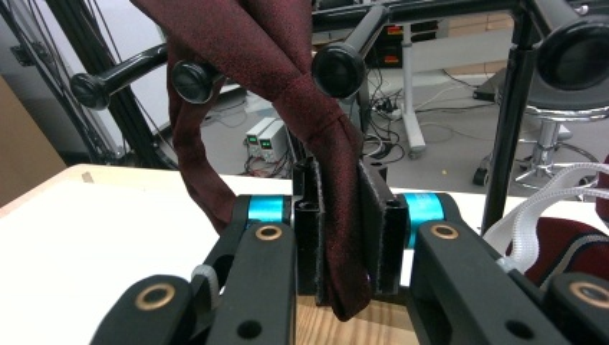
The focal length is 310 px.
### how far away is the dark red strap near <326, 178> from the camera in this shot
About 0.09 m

### How far into the scene is the white webbing strap near <546, 197>, counting from the camera?
About 0.09 m

### Report the depth value at the spot at pixel <468, 135>.
About 1.56 m

